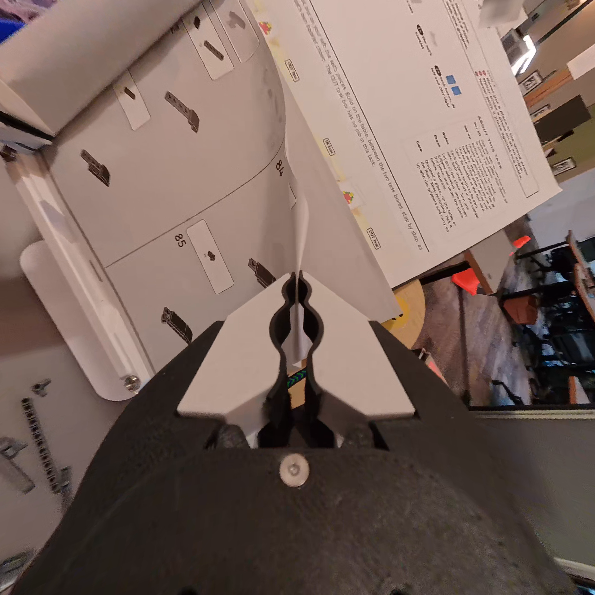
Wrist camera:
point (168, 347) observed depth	0.196 m.
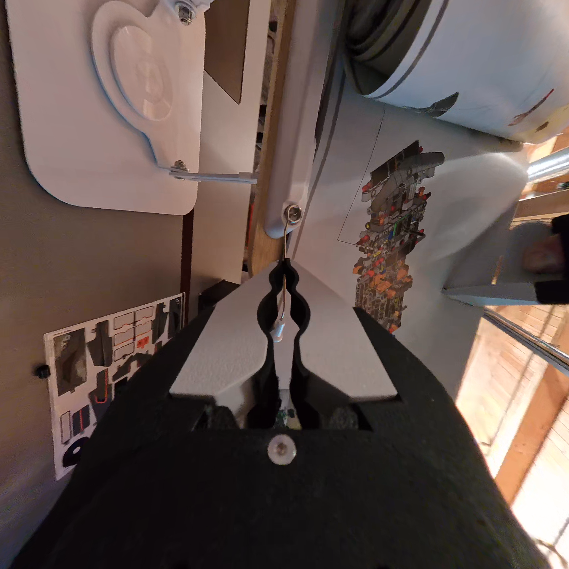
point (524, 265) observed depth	0.169 m.
